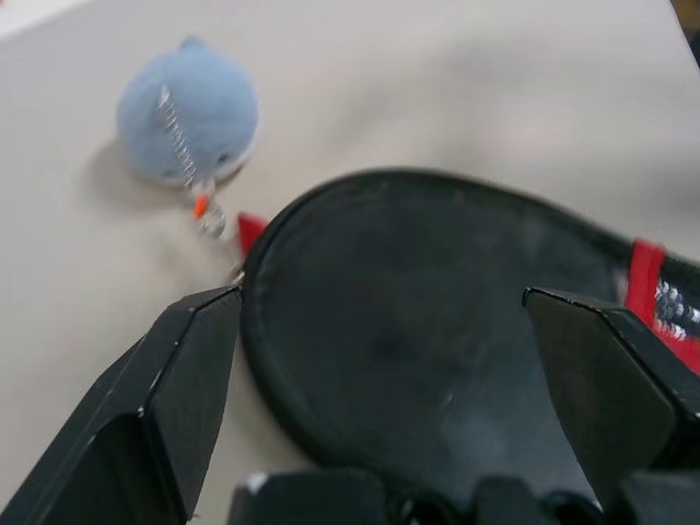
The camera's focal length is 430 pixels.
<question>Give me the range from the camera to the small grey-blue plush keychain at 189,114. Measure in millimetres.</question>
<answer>212mm</answer>
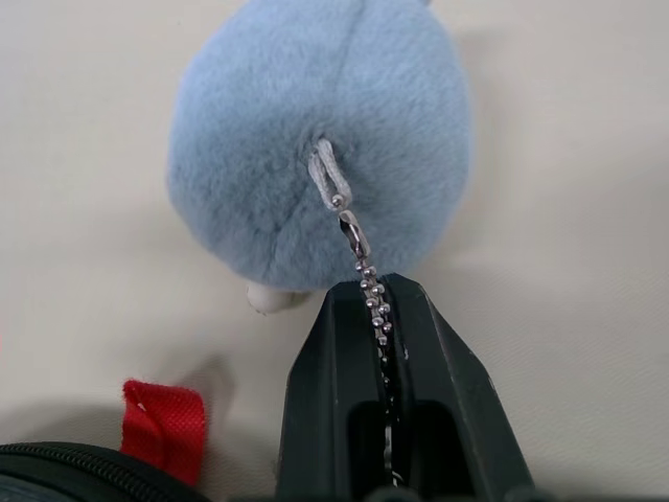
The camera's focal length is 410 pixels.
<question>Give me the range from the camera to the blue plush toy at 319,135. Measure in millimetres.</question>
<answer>84mm</answer>
